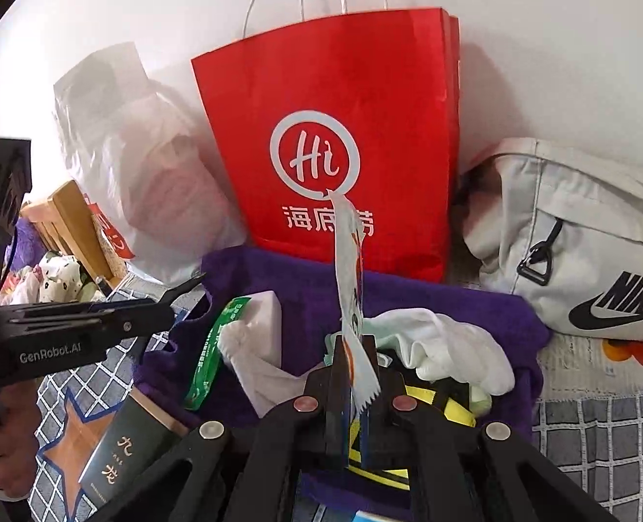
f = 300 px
Looking at point column 564, row 425 and point column 185, row 344, the camera sits closer to point column 564, row 425.
Depth comparison of point column 151, row 127 and point column 130, row 273: the farther is point column 130, row 273.
In the real scene, point column 607, row 317 and point column 338, row 409 are separated by 28.1 cm, point to point.
A string stretched from point column 564, row 425 to point column 138, row 372 would measure 39.6 cm.
